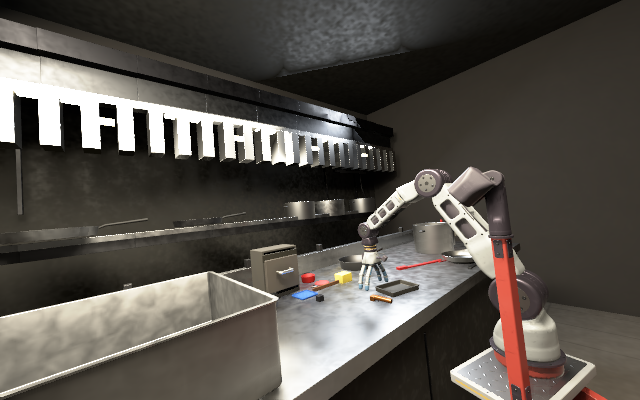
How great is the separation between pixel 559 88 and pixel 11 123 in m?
4.767

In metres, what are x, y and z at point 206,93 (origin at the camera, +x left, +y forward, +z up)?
(1.029, 2.219, 0.966)

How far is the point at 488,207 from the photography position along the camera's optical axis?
1.980 feet

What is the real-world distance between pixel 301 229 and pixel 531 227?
290.8 centimetres

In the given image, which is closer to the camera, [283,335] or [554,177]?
[283,335]

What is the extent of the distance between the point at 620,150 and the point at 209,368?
3879 millimetres

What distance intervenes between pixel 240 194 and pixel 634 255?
4160 millimetres

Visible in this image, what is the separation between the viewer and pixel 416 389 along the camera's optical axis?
1.007 meters

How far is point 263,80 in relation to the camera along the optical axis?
3.246 metres

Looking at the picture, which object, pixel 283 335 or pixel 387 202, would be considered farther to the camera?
pixel 387 202

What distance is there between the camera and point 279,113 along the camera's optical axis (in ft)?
8.946

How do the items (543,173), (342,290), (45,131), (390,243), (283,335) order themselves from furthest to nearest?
(543,173) > (390,243) > (45,131) > (342,290) > (283,335)

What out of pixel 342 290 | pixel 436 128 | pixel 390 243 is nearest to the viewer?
pixel 342 290

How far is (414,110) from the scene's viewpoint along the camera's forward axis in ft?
13.346

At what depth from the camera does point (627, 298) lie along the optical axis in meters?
2.458

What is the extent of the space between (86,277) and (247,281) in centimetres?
160.5

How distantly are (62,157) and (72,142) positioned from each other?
5.81 inches

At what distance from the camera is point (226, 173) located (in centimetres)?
289.9

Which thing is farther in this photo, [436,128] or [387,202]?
[436,128]

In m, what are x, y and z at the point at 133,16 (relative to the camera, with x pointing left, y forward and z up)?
(1.590, 2.085, 1.564)

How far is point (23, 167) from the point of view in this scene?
6.177 ft

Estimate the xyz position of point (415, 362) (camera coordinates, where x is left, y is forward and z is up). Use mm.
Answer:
(-399, 1021, -678)

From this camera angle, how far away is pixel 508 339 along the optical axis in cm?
58.5
